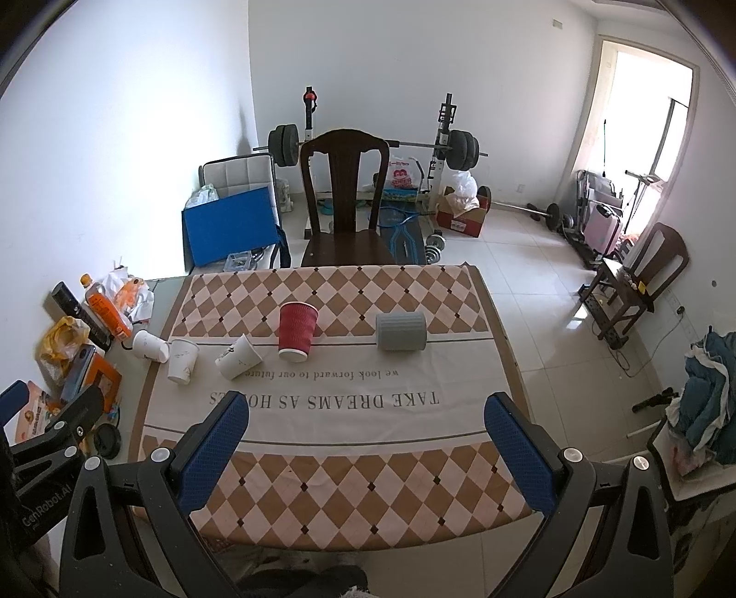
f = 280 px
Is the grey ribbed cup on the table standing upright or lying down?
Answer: The grey ribbed cup is lying on its side.
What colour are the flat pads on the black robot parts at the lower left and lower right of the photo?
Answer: Dark blue
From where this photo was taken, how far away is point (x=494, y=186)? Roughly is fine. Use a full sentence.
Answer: The picture puts point (x=494, y=186) at a depth of 240 cm.
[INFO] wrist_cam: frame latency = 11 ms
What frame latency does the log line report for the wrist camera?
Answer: 11 ms
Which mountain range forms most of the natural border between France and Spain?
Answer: The Pyrenees
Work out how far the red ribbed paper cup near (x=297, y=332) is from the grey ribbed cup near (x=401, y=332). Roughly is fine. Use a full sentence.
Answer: Going straight from the red ribbed paper cup near (x=297, y=332) to the grey ribbed cup near (x=401, y=332) covers 22 cm.
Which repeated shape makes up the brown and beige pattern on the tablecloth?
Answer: Diamonds
